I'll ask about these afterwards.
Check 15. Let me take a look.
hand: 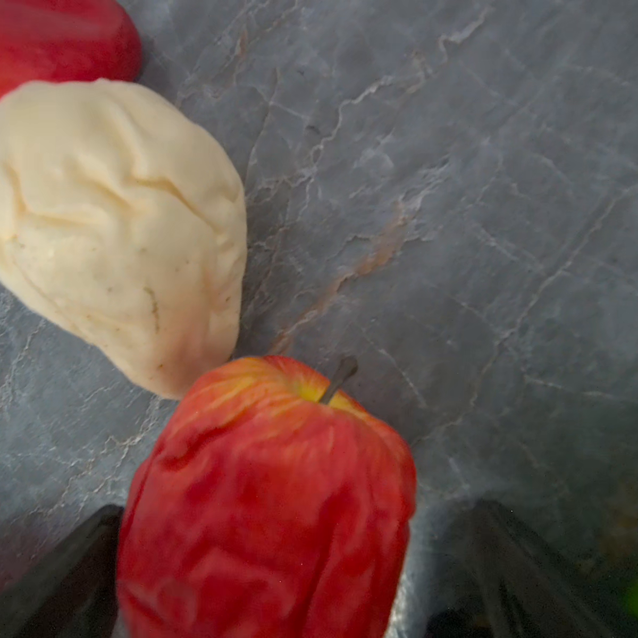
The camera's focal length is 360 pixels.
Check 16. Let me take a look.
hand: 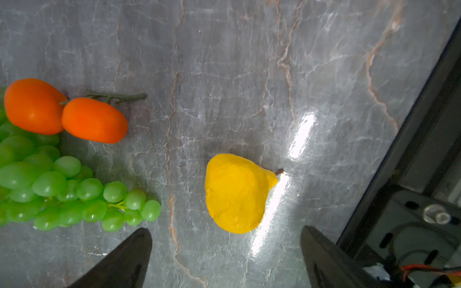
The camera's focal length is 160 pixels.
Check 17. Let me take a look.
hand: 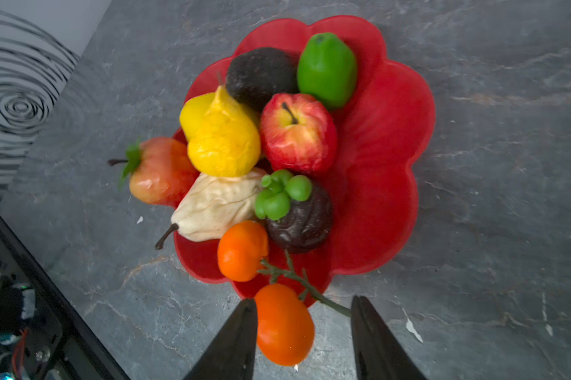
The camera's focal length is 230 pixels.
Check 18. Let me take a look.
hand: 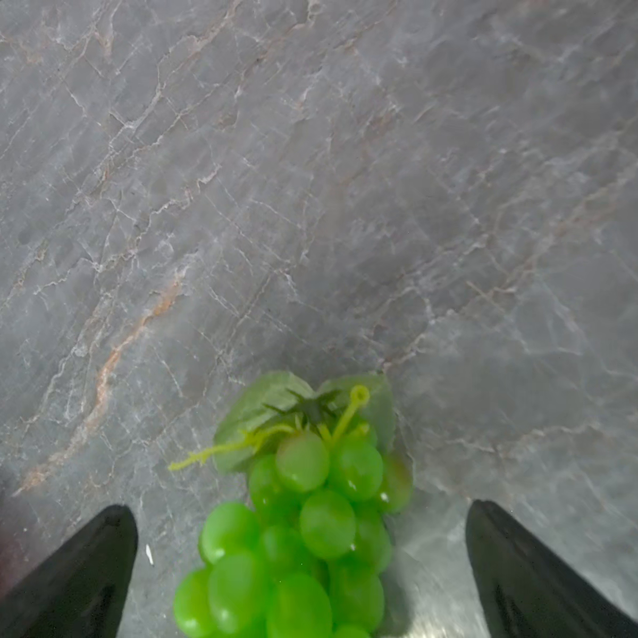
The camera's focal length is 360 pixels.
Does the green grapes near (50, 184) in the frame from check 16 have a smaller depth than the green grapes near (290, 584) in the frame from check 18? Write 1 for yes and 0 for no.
0
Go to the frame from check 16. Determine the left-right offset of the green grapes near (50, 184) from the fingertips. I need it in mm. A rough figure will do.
136 mm left.
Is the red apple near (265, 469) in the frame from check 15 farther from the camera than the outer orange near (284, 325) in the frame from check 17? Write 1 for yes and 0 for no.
0
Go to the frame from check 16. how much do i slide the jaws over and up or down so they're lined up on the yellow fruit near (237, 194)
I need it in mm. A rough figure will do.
9 mm right, then 10 mm up.
